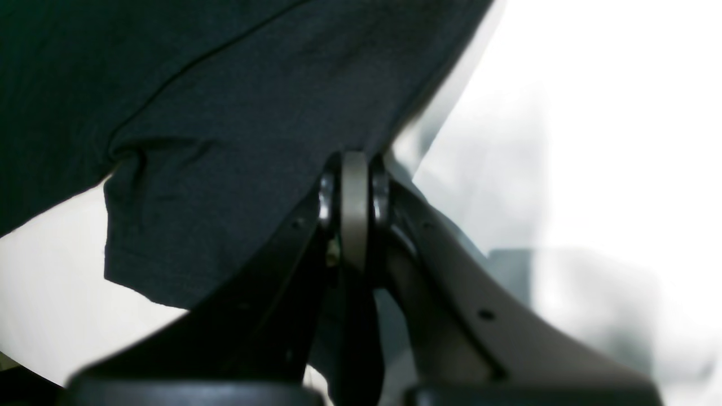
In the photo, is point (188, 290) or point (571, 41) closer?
point (571, 41)

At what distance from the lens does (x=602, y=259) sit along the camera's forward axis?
0.093 m

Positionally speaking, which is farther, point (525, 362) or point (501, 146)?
point (501, 146)

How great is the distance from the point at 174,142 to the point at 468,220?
141mm

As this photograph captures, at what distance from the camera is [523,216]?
100mm

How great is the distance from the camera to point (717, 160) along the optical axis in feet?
0.260

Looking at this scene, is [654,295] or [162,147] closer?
[654,295]

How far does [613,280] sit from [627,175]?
0.032 meters

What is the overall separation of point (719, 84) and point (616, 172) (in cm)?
3.0

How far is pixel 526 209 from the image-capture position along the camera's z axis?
0.099 meters

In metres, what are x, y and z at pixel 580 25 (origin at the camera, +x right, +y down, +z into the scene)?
(0.064, -0.052, 0.089)

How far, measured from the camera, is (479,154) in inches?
4.06

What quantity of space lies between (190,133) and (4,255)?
24.7cm

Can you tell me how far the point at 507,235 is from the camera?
103 millimetres

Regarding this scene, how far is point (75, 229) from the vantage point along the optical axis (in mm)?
197

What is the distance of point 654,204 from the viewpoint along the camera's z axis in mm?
87

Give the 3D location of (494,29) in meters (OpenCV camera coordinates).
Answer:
(0.042, -0.055, 0.097)
